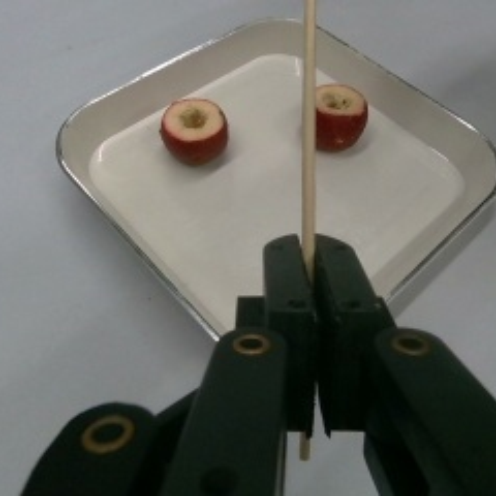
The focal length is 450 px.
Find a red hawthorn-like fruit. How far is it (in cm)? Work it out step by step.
Position in the image: (193, 131)
Edge pixels: (160, 132), (226, 132)
Size in pixels = 226 - 160 = 66 px
Actual size ≈ 2.8 cm
Depth = focal length * actual size / size in pixels = 450 * 2.8 / 66 = 19.1 cm
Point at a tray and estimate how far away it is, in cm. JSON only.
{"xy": [408, 184], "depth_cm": 20.4}
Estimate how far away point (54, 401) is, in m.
0.150
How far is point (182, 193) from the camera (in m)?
0.195
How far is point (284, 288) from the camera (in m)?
0.085
